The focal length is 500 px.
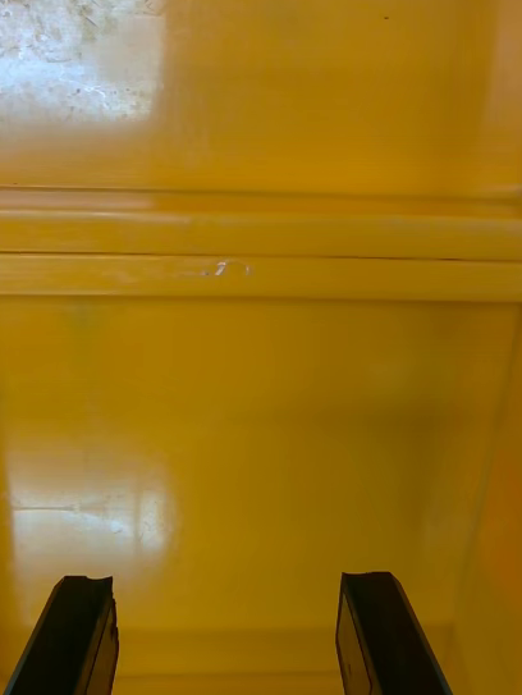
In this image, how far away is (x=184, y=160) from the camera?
22.7 centimetres

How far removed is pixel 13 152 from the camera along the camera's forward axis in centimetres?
21.9

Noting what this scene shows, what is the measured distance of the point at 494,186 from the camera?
24.2cm

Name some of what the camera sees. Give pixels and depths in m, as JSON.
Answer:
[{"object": "yellow bin", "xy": [247, 110], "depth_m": 0.222}]

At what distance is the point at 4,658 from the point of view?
0.309 m

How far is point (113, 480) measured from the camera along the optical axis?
274mm

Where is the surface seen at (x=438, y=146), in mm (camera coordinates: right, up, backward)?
(81, 92, -234)

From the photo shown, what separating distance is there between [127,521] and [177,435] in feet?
0.207

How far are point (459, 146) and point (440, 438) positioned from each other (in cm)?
15.0

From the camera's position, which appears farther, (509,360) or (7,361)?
(509,360)

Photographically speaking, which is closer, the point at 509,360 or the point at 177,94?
the point at 177,94

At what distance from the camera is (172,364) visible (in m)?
0.256

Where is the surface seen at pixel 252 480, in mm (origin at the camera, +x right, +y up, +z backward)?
(-5, -75, -281)

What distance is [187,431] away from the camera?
0.268m

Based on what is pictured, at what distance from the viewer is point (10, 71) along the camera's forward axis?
20.9cm

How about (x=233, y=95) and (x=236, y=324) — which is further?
(x=236, y=324)

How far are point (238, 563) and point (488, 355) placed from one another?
0.185m

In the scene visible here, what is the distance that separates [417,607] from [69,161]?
327 mm
